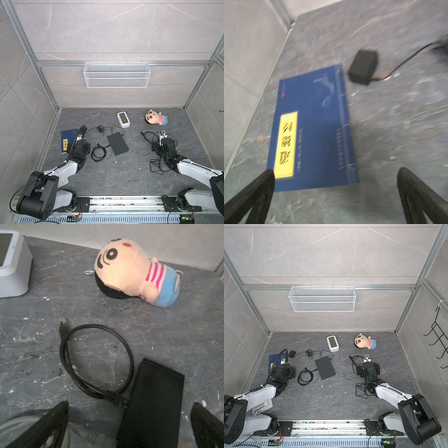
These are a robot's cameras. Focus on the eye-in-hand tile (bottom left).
measured fingertip distance to the black ribbed box at pixel (x=152, y=408): 2.9 in
